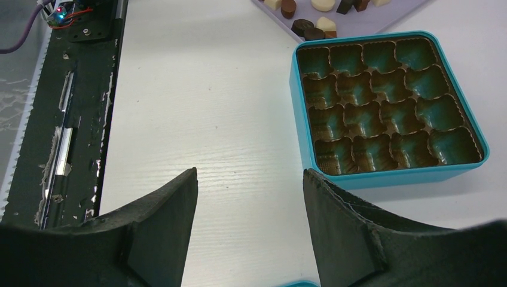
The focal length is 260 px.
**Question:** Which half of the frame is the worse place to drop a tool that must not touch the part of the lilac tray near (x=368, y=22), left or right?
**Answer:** right

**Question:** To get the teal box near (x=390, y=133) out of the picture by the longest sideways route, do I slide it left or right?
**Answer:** left

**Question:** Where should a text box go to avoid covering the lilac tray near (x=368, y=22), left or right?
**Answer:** left

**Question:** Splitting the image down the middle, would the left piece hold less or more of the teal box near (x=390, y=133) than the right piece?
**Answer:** less

